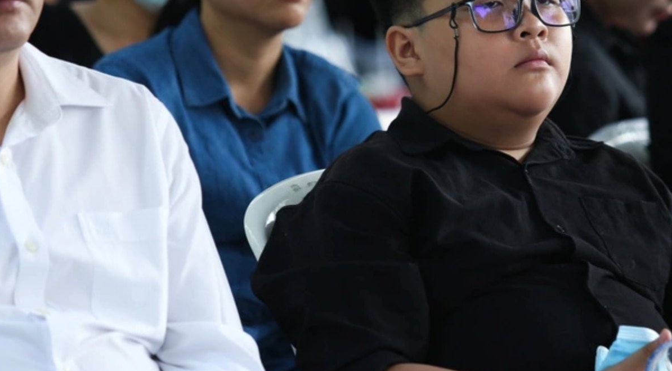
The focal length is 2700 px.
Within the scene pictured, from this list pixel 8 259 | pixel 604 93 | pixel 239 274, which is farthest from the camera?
pixel 604 93

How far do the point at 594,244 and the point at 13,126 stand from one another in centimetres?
95

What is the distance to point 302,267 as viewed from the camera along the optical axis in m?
4.01

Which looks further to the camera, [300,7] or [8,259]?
[300,7]

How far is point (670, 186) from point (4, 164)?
2.21 metres

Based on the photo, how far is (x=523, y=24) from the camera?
4.26 metres

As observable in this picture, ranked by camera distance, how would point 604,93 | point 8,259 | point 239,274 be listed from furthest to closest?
point 604,93, point 239,274, point 8,259

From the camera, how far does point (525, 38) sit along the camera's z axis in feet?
14.0

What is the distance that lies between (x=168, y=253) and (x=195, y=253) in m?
0.05

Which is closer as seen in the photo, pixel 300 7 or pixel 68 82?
pixel 68 82

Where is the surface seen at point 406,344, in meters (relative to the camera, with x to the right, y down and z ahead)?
(0.10, 0.23, 3.91)

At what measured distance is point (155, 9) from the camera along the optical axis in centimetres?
748

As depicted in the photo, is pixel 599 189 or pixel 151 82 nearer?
pixel 599 189

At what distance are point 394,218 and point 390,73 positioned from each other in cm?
852

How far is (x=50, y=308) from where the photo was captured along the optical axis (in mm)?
3819

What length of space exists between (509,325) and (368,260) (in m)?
0.25

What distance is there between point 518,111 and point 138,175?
63 centimetres

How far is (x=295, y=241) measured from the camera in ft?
13.6

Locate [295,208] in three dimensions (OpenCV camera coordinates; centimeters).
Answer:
(-6, 4, 428)

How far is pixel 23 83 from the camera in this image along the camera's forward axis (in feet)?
13.5

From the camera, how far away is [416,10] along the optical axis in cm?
446

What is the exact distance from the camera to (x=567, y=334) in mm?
4065

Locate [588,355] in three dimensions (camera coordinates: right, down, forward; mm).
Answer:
(380, 256, 4053)
